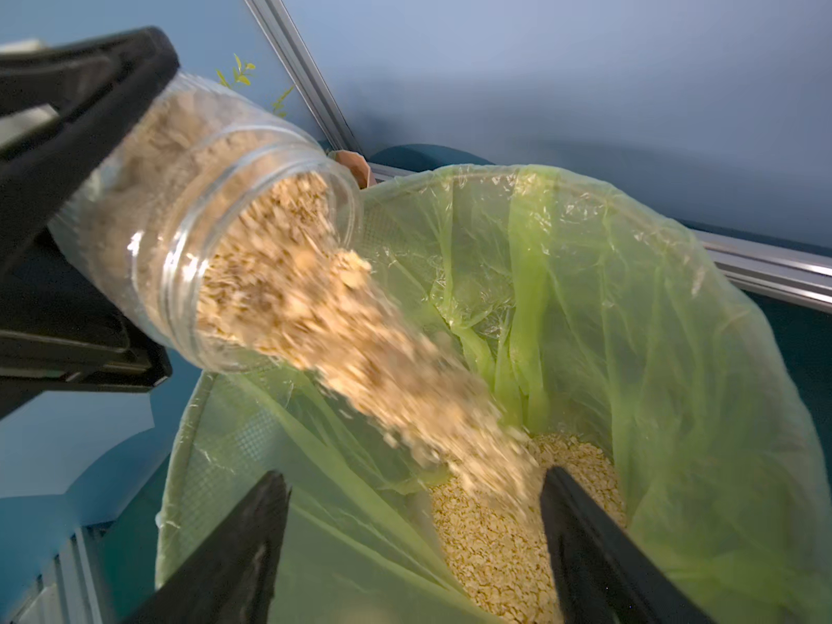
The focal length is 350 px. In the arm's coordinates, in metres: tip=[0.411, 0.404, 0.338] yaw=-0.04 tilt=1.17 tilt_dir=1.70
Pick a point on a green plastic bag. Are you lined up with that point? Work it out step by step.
Green plastic bag: at (579, 297)
Where the gripper would land if it went straight down: (525, 562)
Gap right in the picture ~ 0.075 m
Gap up in the picture ~ 0.117 m
Picture right, in the arm's axes = (cos(yaw), sin(yaw)) = (cos(-0.04), sin(-0.04)) = (0.999, -0.040)
Picture up, in the arm's axes = (-sin(yaw), cos(yaw)) = (0.040, 0.999)
Move = gap right * picture right + gap up * picture up = 0.075 * (0.999, -0.040) + 0.117 * (0.040, 0.999) = (0.080, 0.114) m
Goal = tip + move = (0.411, 0.404) + (0.080, 0.114) = (0.491, 0.518) m
Length of the move = sqrt(0.080**2 + 0.114**2) = 0.139 m
Lined up (within 0.02 m)? 0.139 >= 0.02, so no
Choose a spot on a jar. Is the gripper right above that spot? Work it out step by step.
Jar: at (208, 150)
Where the gripper would land if it went straight down: (525, 562)
Gap right in the picture ~ -0.030 m
Gap up in the picture ~ 0.064 m
Picture right, in the arm's axes = (cos(yaw), sin(yaw)) = (cos(-0.04), sin(-0.04)) = (0.999, -0.040)
Picture up, in the arm's axes = (-sin(yaw), cos(yaw)) = (0.040, 0.999)
Move = gap right * picture right + gap up * picture up = -0.030 * (0.999, -0.040) + 0.064 * (0.040, 0.999) = (-0.027, 0.065) m
Goal = tip + move = (0.411, 0.404) + (-0.027, 0.065) = (0.384, 0.469) m
Length of the move = sqrt((-0.027)**2 + 0.065**2) = 0.070 m
Lined up (within 0.02 m)? 0.070 >= 0.02, so no
